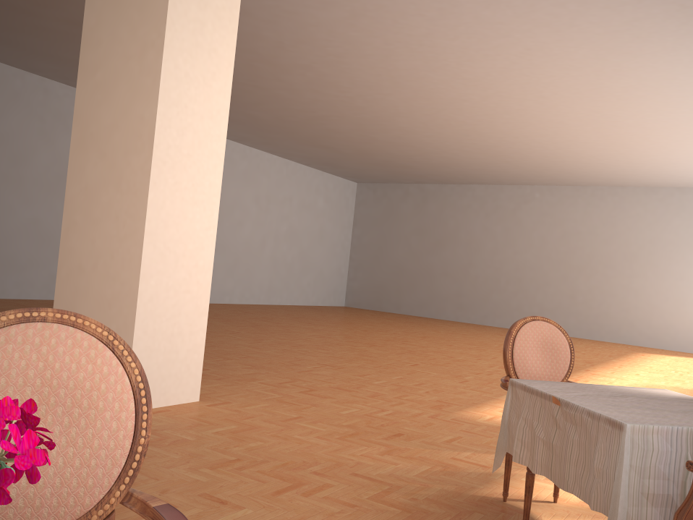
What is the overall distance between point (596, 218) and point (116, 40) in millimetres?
14654

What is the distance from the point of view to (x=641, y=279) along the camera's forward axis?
1601 centimetres

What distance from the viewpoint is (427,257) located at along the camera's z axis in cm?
1921

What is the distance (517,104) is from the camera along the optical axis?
10204 millimetres

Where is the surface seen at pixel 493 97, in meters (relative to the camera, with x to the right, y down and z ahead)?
(2.28, -2.52, 9.95)

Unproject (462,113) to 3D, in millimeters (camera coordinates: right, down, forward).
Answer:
(1997, -2523, 11057)

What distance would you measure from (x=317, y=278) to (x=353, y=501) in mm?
16321

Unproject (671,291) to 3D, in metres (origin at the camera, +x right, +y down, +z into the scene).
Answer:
(7.96, 0.76, 15.62)

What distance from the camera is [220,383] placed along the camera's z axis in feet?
18.0

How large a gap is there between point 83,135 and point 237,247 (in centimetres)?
1163

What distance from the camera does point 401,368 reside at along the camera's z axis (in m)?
7.56

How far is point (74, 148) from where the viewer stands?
4.66 meters

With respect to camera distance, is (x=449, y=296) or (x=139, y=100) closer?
(x=139, y=100)

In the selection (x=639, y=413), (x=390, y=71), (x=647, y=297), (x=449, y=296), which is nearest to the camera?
(x=639, y=413)

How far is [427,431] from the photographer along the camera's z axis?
177 inches

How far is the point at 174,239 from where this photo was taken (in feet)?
14.5

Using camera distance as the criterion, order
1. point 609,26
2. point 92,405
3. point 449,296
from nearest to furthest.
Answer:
1. point 92,405
2. point 609,26
3. point 449,296

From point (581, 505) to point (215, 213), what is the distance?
10.1 ft

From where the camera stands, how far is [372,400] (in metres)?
5.44

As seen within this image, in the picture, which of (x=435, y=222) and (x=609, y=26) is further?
(x=435, y=222)

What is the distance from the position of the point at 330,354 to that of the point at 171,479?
5.21 metres

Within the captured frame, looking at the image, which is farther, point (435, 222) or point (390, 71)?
point (435, 222)

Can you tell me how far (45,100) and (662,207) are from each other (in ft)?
46.0
